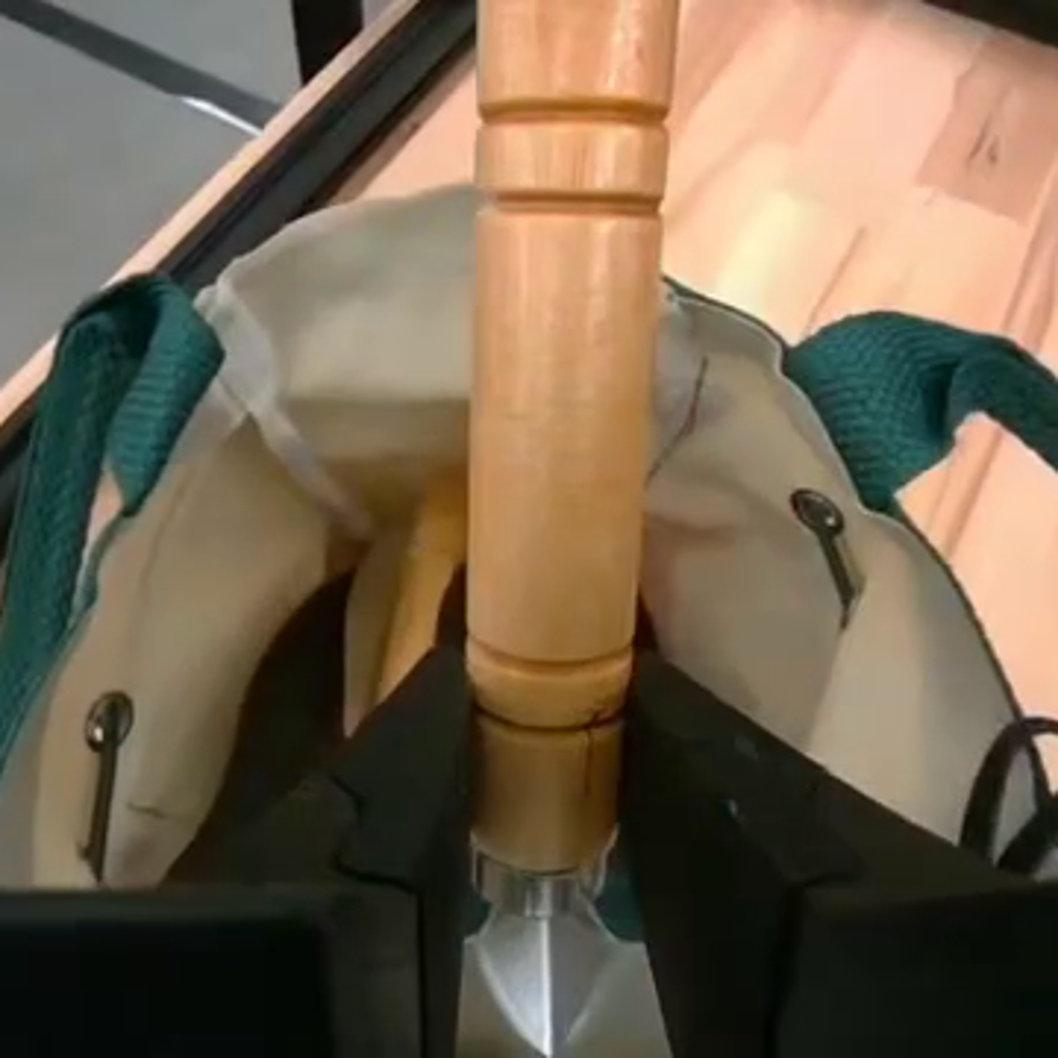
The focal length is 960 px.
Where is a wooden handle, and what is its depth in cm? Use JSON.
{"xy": [574, 54], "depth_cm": 7.7}
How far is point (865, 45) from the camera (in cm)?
39.8
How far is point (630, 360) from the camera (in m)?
0.085
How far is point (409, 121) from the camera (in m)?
0.349
